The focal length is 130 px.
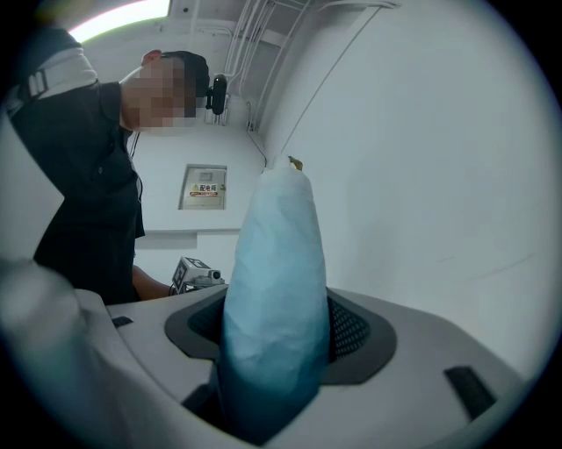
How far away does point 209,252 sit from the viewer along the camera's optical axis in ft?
3.67

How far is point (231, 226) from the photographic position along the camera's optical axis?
1199 millimetres

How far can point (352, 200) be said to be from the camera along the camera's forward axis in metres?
0.54

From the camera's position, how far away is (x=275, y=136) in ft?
4.38

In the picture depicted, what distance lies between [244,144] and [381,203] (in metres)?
1.77

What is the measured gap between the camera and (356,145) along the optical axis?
497 millimetres

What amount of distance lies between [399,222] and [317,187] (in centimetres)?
49.1

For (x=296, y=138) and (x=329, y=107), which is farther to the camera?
(x=296, y=138)

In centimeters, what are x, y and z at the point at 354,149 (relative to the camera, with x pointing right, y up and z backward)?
(32.6, 33.1, -50.9)

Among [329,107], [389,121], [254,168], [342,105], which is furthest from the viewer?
[254,168]

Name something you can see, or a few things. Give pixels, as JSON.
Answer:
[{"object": "umbrella", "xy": [272, 298]}]

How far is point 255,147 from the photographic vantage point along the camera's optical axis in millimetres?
1649

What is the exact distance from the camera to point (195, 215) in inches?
43.82

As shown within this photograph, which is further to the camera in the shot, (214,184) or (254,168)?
(254,168)

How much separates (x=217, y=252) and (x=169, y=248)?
50.4cm

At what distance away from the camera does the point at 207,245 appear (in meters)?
1.13

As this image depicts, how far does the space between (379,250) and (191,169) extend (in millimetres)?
1777

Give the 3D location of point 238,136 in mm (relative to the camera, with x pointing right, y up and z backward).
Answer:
(-602, 1212, -1614)
